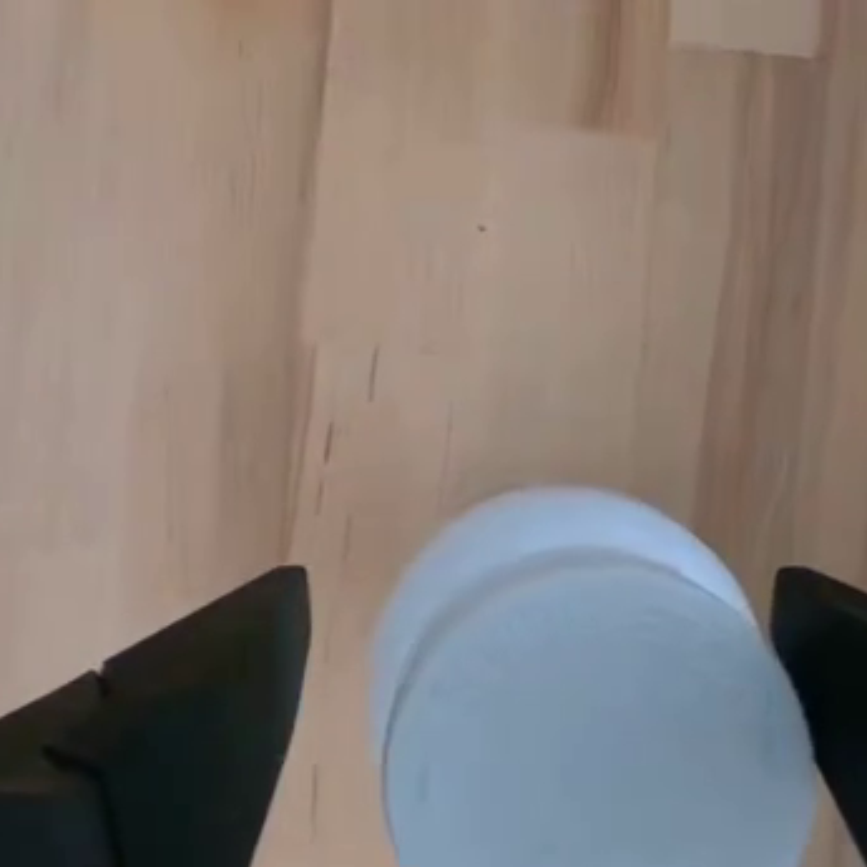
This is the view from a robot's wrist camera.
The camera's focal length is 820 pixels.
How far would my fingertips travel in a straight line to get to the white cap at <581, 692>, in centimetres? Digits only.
2.5
